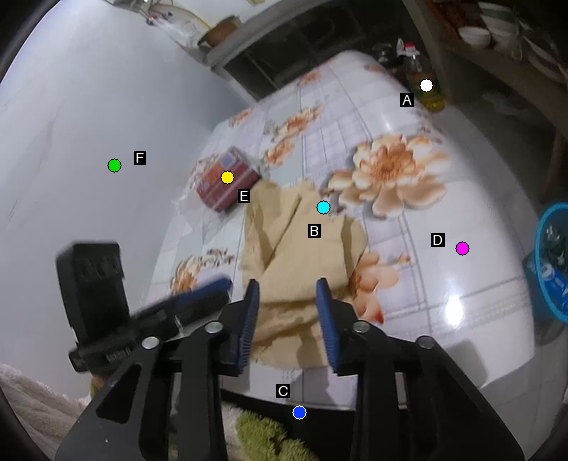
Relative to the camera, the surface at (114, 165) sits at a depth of 42 cm.
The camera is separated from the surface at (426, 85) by 64 cm.
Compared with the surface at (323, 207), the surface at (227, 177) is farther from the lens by 8 cm.
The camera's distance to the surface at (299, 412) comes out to 13 cm.
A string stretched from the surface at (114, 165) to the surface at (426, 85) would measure 118 cm.
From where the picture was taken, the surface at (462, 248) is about 12 cm away.
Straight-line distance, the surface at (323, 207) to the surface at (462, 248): 14 cm.
